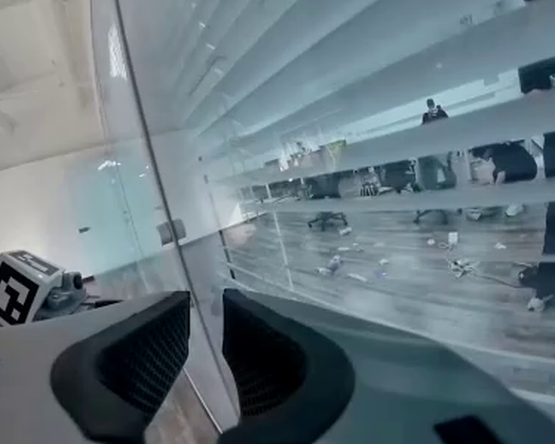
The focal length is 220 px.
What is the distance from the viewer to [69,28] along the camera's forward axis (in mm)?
1249

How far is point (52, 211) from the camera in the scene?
274.0cm

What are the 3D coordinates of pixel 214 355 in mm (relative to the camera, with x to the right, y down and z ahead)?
(-90, 223, 343)

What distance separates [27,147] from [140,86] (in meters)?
4.956

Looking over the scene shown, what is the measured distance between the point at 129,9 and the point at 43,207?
15.109ft

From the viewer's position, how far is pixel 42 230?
262.6cm

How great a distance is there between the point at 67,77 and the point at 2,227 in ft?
10.077

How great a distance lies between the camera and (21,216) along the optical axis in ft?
7.734

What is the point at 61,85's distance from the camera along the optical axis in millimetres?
1979

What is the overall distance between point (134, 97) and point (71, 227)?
4.417 metres

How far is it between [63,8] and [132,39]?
2.772 meters

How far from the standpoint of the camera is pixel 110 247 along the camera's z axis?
3.441 m

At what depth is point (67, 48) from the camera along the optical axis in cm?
146.8

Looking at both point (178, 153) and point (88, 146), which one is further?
point (88, 146)

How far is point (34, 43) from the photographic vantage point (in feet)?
3.550

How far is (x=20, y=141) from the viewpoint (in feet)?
7.241

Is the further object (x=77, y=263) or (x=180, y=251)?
(x=77, y=263)

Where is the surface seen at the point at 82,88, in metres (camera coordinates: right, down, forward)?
(-3.303, -2.310, 2.468)

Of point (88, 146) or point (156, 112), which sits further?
point (88, 146)

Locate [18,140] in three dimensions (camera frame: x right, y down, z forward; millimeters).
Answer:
(-4741, -1376, 2183)

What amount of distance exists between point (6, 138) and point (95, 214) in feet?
8.149
